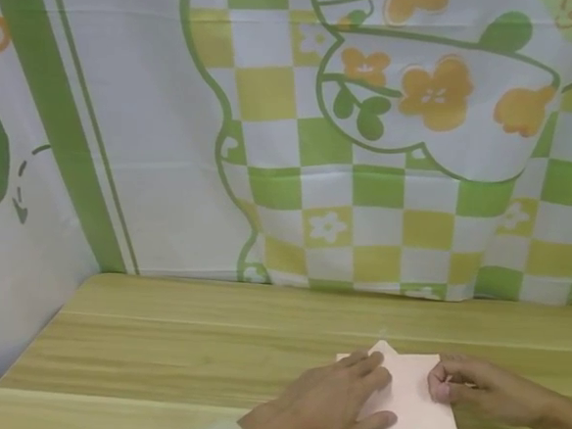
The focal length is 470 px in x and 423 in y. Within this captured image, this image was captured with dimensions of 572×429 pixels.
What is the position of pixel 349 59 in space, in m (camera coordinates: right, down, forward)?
(0.077, -0.207, 0.567)

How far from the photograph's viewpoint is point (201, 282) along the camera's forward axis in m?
0.819

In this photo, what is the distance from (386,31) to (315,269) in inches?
15.39

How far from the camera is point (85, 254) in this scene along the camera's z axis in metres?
0.824

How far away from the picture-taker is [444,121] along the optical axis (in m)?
0.562

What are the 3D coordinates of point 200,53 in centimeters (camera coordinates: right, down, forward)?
(-9.8, -20.9, 57.5)

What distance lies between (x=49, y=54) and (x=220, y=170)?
259 mm

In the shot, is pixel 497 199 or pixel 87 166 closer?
pixel 497 199

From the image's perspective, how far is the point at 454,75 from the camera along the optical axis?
1.740 ft

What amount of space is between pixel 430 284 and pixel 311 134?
1.035ft

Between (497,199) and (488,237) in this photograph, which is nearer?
(497,199)

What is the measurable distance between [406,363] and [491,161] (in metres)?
0.293

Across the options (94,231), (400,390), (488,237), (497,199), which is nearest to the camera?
(400,390)

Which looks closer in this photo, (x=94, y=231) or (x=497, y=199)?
(x=497, y=199)

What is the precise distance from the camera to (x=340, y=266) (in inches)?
28.47

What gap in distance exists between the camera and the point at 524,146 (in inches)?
21.52

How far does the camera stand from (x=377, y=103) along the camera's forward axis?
0.586m

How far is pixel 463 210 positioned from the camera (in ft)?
2.043

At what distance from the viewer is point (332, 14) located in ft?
1.784

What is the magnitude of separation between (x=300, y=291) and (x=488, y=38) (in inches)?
19.50

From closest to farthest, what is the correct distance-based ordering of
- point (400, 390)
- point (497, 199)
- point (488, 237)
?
point (400, 390) → point (497, 199) → point (488, 237)

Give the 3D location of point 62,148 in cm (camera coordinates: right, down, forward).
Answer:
(-31.3, -10.4, 72.3)

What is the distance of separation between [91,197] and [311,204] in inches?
13.38
